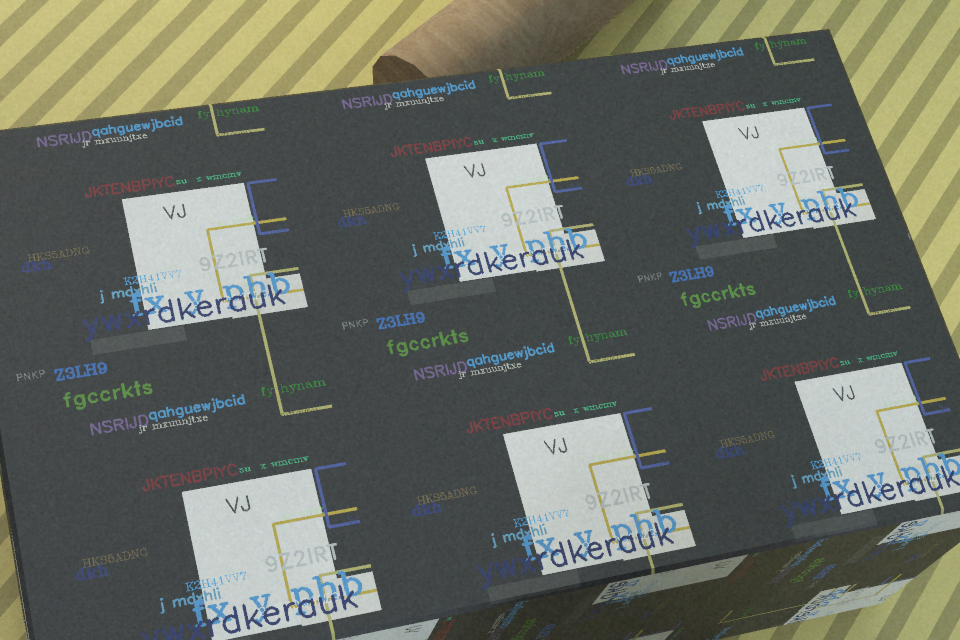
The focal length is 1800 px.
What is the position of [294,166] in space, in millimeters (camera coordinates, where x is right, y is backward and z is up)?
(-32, -311, 26)

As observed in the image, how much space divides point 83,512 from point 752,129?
0.458ft

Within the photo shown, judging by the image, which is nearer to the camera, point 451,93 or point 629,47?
point 451,93

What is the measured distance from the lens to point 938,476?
0.31 meters

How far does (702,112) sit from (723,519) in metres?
0.08

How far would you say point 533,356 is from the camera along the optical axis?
0.30 metres

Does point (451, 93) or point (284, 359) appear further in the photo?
point (451, 93)

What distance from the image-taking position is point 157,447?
0.931 ft

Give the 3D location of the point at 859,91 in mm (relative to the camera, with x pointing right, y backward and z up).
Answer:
(88, -419, 53)

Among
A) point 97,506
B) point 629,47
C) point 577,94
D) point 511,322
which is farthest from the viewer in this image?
point 629,47

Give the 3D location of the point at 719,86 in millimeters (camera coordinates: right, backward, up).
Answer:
(44, -335, 43)

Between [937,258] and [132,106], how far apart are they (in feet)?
0.59

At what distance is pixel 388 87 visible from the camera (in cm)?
32.1

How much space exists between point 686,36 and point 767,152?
0.307 ft

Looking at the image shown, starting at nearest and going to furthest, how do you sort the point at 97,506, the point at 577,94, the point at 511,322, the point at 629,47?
the point at 97,506, the point at 511,322, the point at 577,94, the point at 629,47

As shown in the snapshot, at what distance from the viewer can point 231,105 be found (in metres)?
0.31

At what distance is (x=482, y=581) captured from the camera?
28.4 centimetres

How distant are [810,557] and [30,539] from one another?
0.426ft

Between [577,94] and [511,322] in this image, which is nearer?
[511,322]

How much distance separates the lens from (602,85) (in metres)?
0.33

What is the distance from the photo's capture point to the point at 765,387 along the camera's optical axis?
1.013 feet

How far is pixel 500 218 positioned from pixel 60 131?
0.08 meters

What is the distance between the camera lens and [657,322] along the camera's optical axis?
310 millimetres
